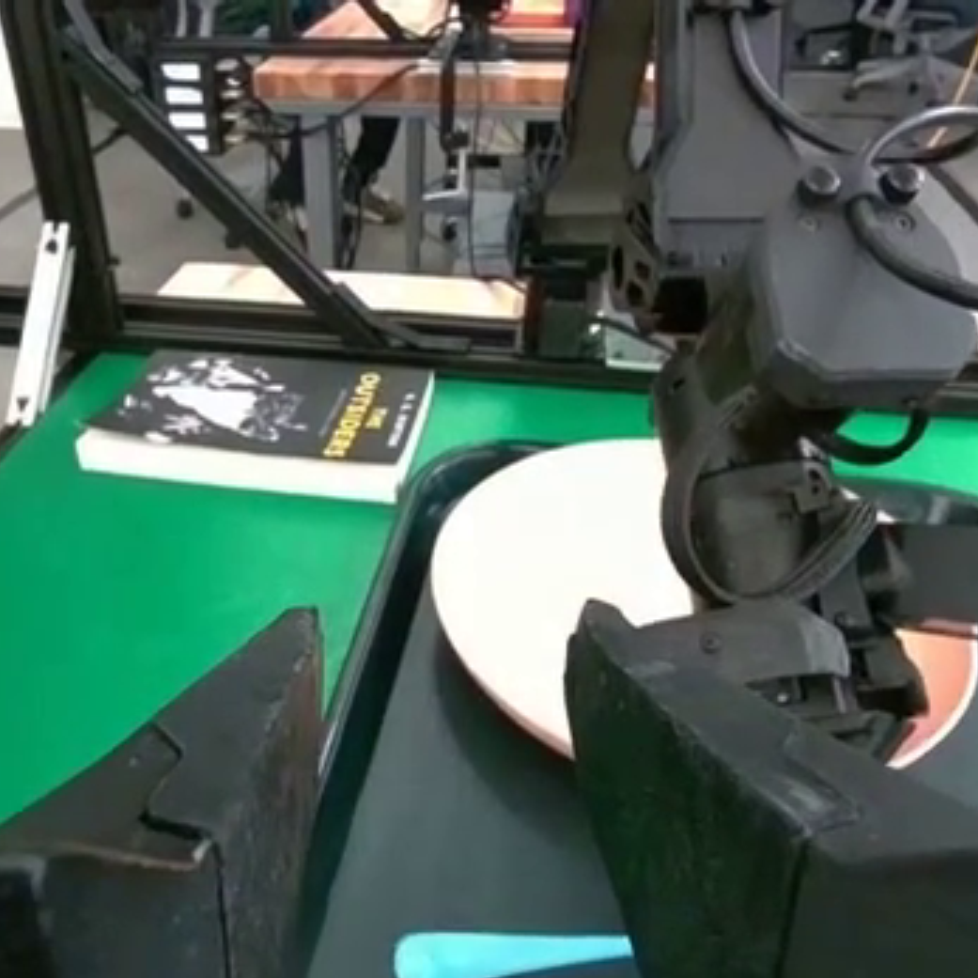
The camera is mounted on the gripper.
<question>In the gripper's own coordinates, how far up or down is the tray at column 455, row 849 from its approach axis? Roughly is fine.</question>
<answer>For the arm to point straight at the tray at column 455, row 849, its up/down shift in the tool frame is 20 cm down.</answer>
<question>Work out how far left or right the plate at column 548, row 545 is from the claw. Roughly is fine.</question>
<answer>8 cm right to line up with the plate at column 548, row 545.</answer>
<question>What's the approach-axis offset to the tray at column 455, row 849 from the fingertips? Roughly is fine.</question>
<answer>The tray at column 455, row 849: 19 cm.</answer>
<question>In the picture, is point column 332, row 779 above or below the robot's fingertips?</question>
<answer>Point column 332, row 779 appears below the robot's fingertips in the picture.</answer>
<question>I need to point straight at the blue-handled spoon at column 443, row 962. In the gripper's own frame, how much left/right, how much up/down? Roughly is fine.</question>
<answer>Aligning the claw with the blue-handled spoon at column 443, row 962 in the gripper's own frame takes 1 cm right and 21 cm down.</answer>
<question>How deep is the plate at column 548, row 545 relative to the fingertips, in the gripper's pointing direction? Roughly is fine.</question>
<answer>Close to 34 cm.</answer>
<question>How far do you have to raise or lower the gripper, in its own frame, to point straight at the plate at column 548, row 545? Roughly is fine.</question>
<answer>In the gripper's frame, the vertical correction needed to align with the plate at column 548, row 545 is 13 cm down.</answer>
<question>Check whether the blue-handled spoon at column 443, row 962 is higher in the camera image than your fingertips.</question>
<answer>No.</answer>
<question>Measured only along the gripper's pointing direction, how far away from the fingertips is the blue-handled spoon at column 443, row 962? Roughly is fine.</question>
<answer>Approx. 15 cm.</answer>
